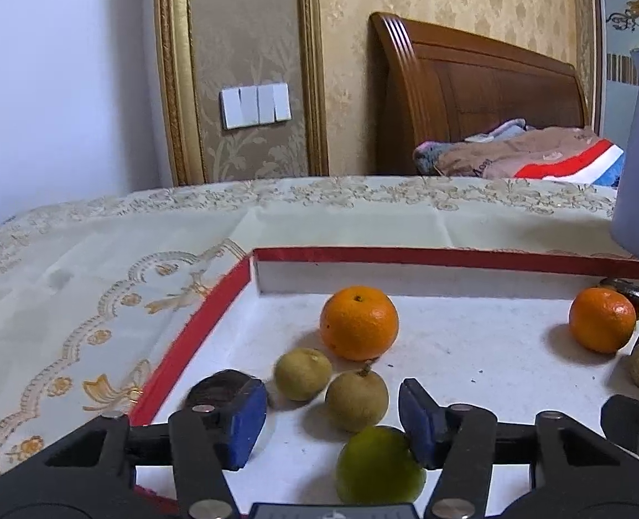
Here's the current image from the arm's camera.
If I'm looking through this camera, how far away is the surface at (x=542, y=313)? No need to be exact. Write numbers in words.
Twenty-five centimetres

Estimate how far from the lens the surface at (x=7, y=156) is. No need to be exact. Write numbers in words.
Sixty-four centimetres

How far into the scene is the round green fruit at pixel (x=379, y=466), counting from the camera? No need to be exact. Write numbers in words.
Twelve centimetres

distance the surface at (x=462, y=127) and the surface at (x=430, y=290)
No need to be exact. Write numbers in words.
One hundred fifteen centimetres

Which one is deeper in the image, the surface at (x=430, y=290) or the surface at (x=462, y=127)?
The surface at (x=462, y=127)

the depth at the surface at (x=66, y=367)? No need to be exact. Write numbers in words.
Twenty-three centimetres

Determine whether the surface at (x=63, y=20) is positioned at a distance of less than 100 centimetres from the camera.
Yes

